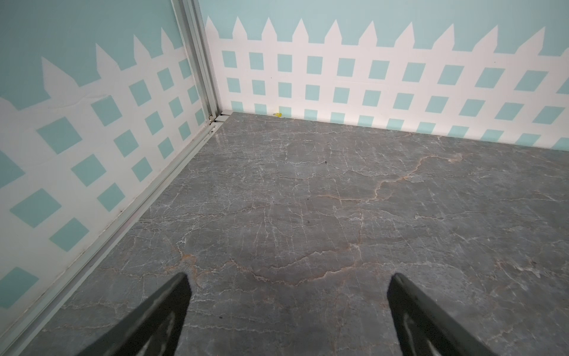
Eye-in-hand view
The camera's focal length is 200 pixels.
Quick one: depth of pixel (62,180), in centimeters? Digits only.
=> 23.5
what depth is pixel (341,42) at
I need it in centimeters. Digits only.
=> 35.8
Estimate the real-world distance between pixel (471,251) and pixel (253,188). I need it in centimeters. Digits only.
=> 26.4
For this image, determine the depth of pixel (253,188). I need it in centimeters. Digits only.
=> 28.2
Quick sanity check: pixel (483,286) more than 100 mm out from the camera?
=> yep
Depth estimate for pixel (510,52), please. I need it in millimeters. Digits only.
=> 315
